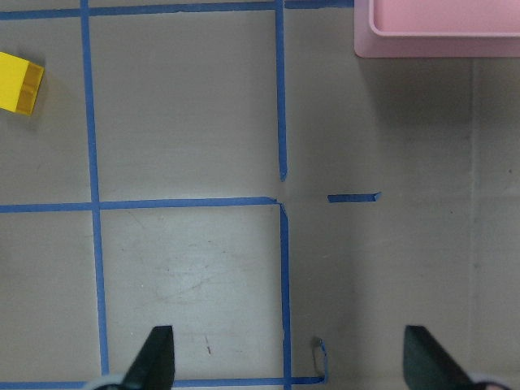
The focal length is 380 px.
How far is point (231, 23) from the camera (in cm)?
46.3
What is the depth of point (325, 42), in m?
0.46
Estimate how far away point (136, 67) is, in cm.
46.8
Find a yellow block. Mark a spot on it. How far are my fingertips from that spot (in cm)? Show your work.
Where the fingertips would meet: at (291, 331), depth ≈ 16.0 cm
Yellow block: at (19, 83), depth ≈ 44.1 cm
Forward = object depth - fingertip depth = 44.1 - 16.0 = 28.1 cm
Right of the fingertips ≈ -29.8 cm
Down from the fingertips ≈ -19.1 cm
Total distance = sqrt(forward^2 + right^2 + down^2) = sqrt(28.1^2 + (-29.8)^2 + (-19.1)^2) = 45.2 cm
